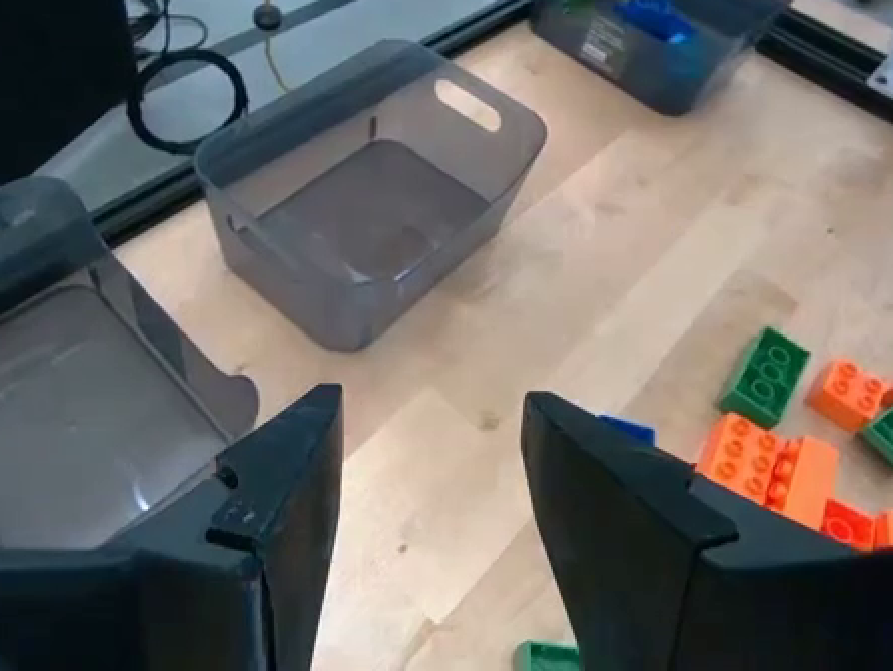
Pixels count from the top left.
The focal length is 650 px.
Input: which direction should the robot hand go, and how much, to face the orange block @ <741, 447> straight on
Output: right: 19.5 cm; down: 13.7 cm
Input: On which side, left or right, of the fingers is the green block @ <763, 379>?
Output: right
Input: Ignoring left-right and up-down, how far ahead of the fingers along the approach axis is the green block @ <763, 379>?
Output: around 26.8 cm
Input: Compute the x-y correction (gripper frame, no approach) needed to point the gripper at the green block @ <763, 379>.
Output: right: 23.0 cm; down: 11.7 cm
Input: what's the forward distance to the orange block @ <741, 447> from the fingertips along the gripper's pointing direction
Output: around 22.0 cm
